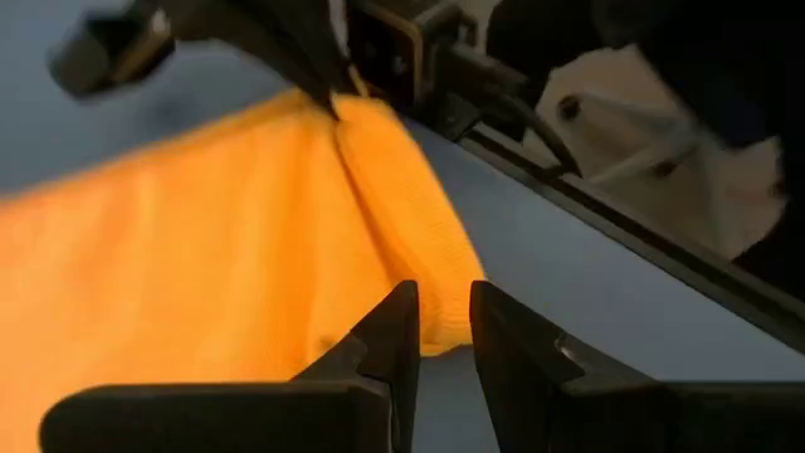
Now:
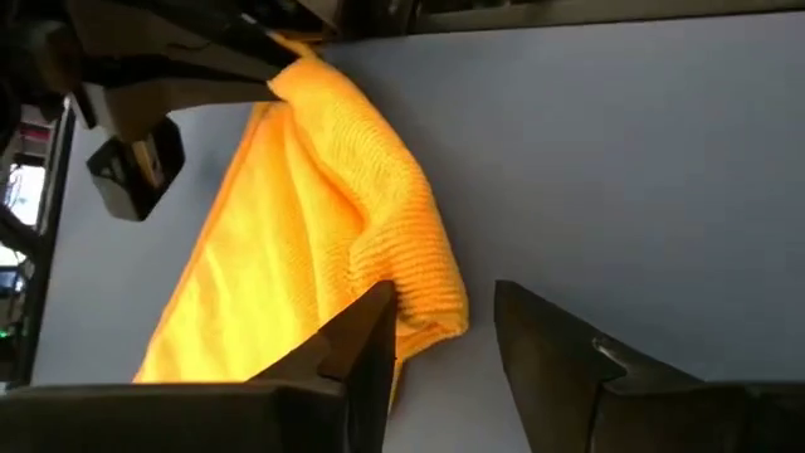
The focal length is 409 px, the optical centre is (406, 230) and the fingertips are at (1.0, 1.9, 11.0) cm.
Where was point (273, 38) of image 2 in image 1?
[350, 70]
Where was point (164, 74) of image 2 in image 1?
[256, 18]
